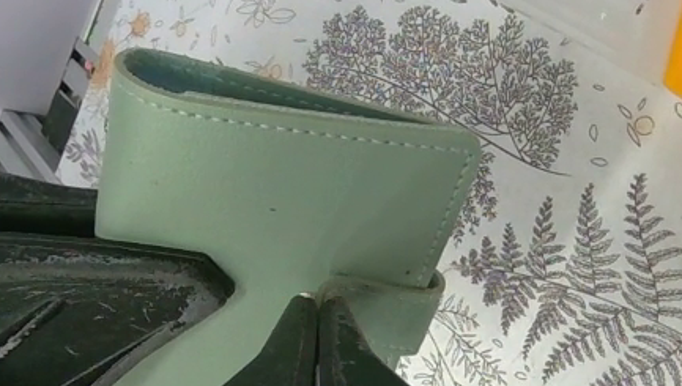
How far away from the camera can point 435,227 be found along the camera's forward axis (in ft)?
0.466

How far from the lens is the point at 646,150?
0.267 metres

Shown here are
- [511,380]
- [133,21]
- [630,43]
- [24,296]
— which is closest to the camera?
[24,296]

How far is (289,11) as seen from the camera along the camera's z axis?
394mm

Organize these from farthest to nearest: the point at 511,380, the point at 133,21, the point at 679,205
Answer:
the point at 133,21 > the point at 511,380 > the point at 679,205

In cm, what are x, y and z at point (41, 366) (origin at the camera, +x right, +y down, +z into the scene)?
(-7.2, 4.2, 16.0)

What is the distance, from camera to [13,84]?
0.599 meters

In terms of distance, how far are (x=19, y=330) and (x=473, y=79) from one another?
0.750ft

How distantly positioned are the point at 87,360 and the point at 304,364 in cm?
8.2

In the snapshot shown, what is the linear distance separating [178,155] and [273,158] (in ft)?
0.061

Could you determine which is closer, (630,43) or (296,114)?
(296,114)

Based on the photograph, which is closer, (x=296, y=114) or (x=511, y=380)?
(x=296, y=114)

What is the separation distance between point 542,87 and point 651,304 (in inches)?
3.93

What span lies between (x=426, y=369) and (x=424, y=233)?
191 millimetres

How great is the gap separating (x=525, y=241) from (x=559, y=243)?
0.015m

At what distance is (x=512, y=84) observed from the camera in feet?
0.998

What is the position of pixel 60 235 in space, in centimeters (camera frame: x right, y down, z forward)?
(-6.7, 1.0, 16.0)

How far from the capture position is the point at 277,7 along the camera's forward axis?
0.400 metres

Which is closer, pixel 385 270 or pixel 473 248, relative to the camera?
pixel 385 270

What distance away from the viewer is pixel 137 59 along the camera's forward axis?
0.133 m

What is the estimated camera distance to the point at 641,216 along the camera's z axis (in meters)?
0.266

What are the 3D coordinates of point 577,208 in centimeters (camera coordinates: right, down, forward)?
(9.7, 0.7, 28.2)

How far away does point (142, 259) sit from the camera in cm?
14.6
